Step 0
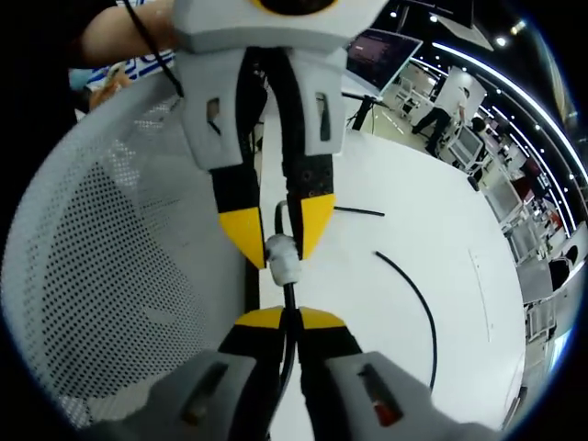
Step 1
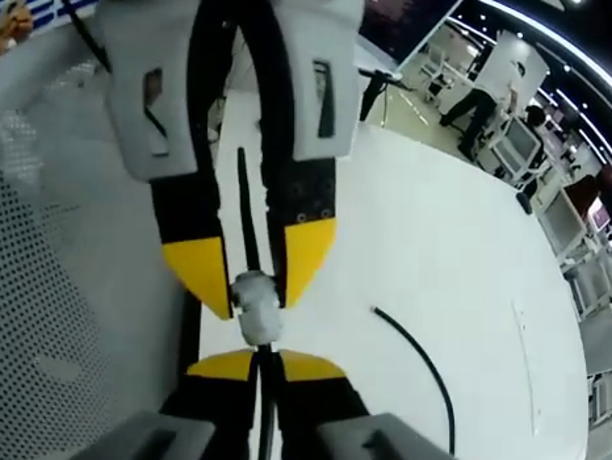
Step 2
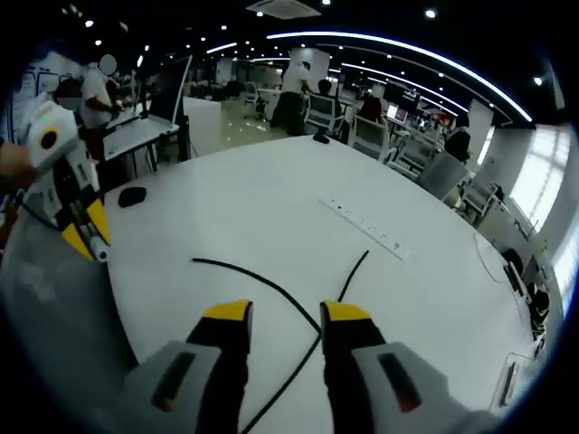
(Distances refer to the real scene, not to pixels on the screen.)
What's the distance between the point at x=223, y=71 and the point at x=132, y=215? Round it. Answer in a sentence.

A string stretched from the point at x=223, y=71 to the point at x=132, y=215 would measure 233 inches.

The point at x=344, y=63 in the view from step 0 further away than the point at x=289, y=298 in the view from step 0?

no

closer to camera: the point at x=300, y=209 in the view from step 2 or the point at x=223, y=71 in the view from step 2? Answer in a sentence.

Checking the point at x=300, y=209 in the view from step 2 against the point at x=223, y=71 in the view from step 2, the one with less depth is the point at x=300, y=209 in the view from step 2.

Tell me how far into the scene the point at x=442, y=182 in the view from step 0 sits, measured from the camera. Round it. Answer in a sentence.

The depth of the point at x=442, y=182 in the view from step 0 is 22 inches.

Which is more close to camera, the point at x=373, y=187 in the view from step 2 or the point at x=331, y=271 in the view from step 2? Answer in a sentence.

Of the point at x=373, y=187 in the view from step 2 and the point at x=331, y=271 in the view from step 2, nearest the camera position is the point at x=331, y=271 in the view from step 2.

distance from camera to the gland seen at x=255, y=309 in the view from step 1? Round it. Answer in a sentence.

The distance from the camera to the gland seen at x=255, y=309 in the view from step 1 is 4 inches.

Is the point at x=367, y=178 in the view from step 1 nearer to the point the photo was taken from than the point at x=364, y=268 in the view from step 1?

no

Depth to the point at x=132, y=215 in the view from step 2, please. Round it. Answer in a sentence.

Relative to the camera, the point at x=132, y=215 in the view from step 2 sits at a depth of 15 inches.

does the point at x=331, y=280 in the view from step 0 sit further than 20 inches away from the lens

no

